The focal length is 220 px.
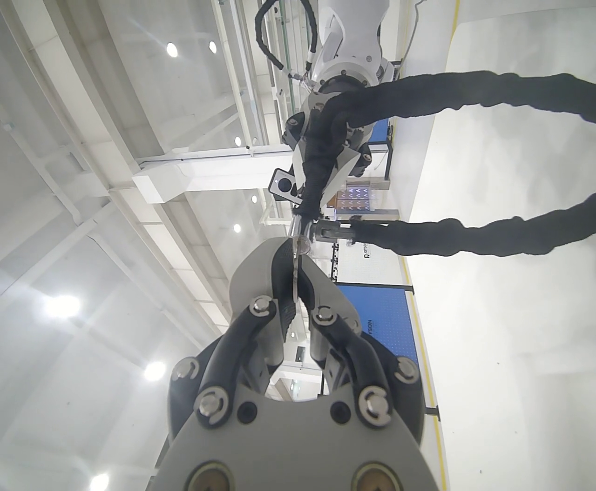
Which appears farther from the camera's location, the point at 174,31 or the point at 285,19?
the point at 285,19

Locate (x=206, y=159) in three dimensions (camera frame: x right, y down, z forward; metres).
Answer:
(-1.591, -1.748, 3.969)

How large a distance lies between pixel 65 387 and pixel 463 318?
186.79 inches

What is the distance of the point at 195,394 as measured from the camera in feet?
0.221

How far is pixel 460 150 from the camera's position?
0.401 metres

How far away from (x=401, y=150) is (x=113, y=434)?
258.30 inches

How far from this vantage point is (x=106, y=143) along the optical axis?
3519mm

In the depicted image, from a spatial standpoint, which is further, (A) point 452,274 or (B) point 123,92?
(B) point 123,92

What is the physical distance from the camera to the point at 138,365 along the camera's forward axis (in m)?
4.046

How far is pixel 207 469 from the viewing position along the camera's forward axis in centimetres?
4.8

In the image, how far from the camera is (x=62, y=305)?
118.90 inches

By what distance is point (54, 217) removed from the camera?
10.240ft

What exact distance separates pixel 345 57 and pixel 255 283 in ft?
0.906

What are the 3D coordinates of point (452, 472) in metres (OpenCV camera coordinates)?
(0.268, 0.369, 0.335)

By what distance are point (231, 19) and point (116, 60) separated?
6.961ft

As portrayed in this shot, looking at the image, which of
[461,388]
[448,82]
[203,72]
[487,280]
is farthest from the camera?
[203,72]

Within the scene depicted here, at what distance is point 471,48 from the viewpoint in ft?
1.133

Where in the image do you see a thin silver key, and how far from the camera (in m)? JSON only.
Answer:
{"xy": [295, 273], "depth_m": 0.120}
